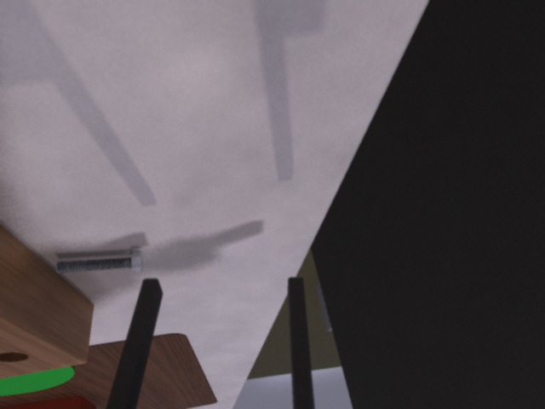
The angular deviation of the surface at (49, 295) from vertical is 0 deg.
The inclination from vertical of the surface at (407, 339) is 0 deg.
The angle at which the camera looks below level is 36 deg.
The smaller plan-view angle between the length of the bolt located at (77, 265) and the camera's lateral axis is 10 deg.
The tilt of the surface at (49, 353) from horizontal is 0 deg.
